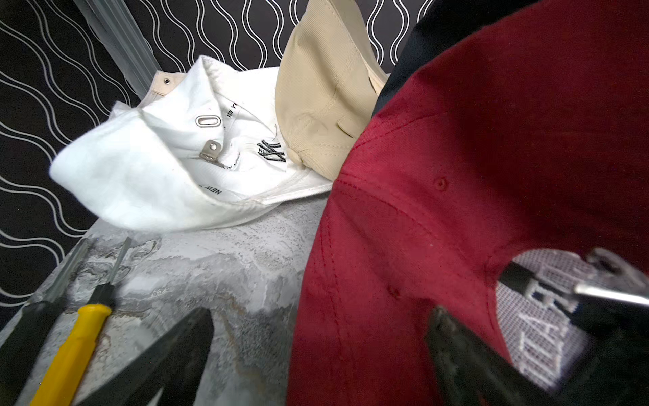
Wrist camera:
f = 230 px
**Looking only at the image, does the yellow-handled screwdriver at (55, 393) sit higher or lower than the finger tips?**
lower

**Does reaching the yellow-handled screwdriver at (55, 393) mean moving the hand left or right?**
left

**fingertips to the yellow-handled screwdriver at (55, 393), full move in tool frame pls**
left 6.3 inches, down 3.0 inches, forward 0.3 inches

